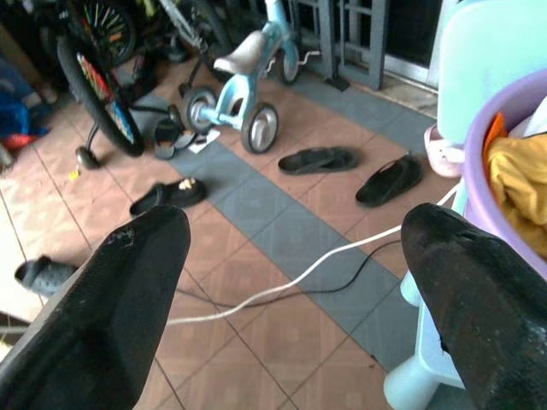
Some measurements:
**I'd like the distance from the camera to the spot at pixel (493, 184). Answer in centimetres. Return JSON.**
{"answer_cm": 30.7}

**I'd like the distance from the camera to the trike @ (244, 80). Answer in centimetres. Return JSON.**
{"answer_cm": 121.7}

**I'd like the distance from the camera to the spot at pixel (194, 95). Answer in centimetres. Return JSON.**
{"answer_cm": 128.6}

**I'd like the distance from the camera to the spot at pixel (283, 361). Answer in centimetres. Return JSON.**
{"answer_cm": 84.8}

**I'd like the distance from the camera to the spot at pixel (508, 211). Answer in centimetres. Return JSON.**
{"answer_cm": 30.7}

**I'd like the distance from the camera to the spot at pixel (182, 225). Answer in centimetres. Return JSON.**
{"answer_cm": 9.5}

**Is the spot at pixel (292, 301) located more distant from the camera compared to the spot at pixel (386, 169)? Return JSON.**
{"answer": false}

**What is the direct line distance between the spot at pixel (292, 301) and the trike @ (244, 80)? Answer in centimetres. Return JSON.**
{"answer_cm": 76.1}

